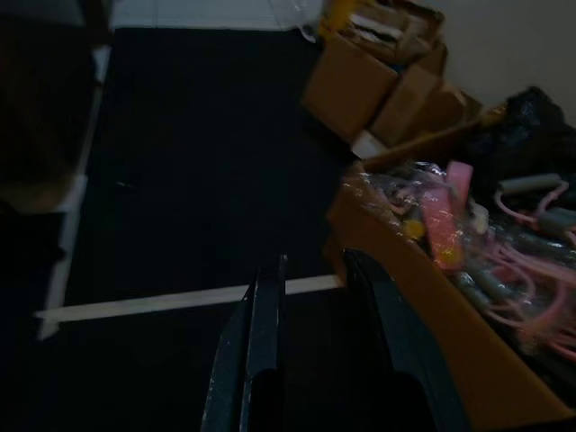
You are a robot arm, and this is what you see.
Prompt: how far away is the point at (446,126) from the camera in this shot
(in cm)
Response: about 97.5 cm

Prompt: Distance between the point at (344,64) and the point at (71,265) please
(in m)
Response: about 0.887 m

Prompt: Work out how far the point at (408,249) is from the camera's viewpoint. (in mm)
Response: about 605 mm

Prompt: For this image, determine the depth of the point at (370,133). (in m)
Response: about 1.055 m

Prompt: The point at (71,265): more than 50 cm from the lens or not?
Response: yes

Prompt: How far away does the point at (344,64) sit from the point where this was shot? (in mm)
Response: about 1063 mm

